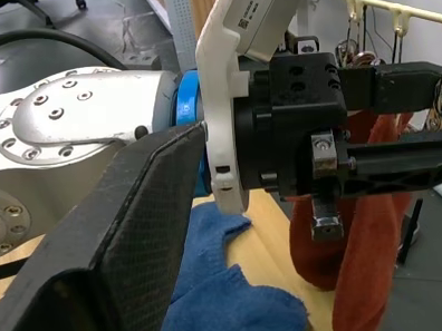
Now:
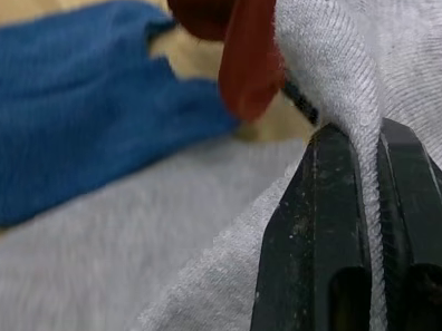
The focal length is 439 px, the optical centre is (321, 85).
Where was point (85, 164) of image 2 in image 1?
out of view
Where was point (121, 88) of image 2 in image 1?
[203, 301]
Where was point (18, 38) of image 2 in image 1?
hidden
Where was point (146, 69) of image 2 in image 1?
[224, 278]
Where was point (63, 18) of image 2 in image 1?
hidden
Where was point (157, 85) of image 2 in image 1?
[233, 295]
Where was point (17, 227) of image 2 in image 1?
out of view
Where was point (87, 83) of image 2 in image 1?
[177, 297]
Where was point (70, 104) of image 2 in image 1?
[164, 322]
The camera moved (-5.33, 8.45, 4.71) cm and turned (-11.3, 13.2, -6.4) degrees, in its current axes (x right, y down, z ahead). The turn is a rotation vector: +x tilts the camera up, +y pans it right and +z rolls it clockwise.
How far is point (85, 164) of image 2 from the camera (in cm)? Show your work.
In image 1: out of view, so can't triangulate
Depth by eye: about 24.4 cm
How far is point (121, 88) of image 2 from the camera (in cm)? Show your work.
In image 1: (203, 301)
Lens distortion: small
With the camera's turn undone = (203, 301) rotated by (11.3, -13.2, 6.4) degrees = (79, 197)
Shift in y = 197 - 88 = 109 px
Pixels from centre = 197 - 85 = 112 px
Depth = (focal length * move down - pixels from centre * move ahead) / shift = (439 * 8.45 - 112 * 4.71) / 109 = (3709.55 - 527.52) / 109 = 3182.03 / 109 = 29.2 cm
